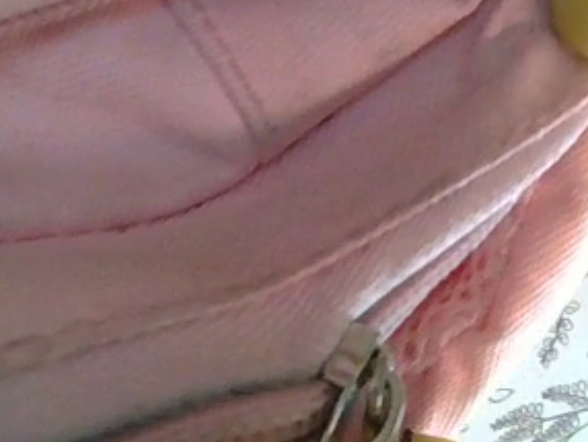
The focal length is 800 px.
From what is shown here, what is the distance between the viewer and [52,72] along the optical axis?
0.288ft

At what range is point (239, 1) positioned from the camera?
0.09 metres

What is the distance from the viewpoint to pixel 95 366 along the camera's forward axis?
0.09 meters

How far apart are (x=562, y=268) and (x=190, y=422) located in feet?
0.18

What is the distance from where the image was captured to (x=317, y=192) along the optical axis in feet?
0.29

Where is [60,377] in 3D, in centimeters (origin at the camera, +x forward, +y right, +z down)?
(8.6, -2.4, 1.6)

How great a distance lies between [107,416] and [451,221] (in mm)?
42

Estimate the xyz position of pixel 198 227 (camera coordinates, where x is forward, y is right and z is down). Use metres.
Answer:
(0.089, -0.010, 0.001)

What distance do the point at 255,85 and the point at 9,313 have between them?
3.6 centimetres

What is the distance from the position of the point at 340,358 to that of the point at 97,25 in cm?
4.4

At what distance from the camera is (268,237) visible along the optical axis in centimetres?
8.7

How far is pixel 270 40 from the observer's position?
0.09m

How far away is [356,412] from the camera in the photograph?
0.274ft

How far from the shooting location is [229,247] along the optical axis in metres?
0.09
